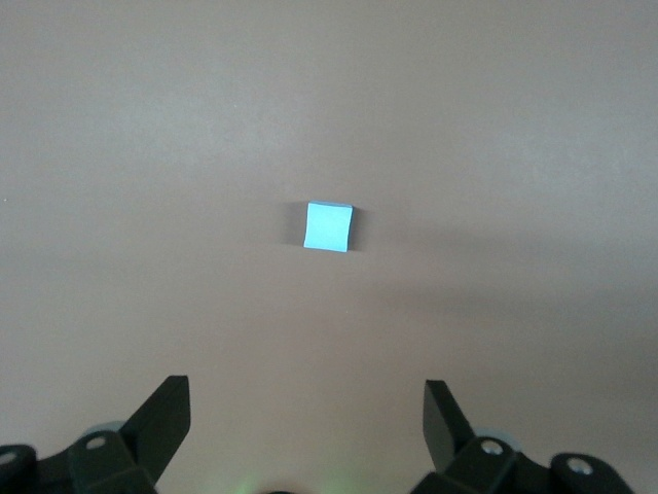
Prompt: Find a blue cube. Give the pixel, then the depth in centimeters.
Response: x=329, y=225, 54.7 cm

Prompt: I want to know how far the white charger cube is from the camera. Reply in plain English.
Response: I can't answer that: there isn't a white charger cube in the photo.

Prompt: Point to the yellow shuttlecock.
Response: There isn't a yellow shuttlecock in this view.

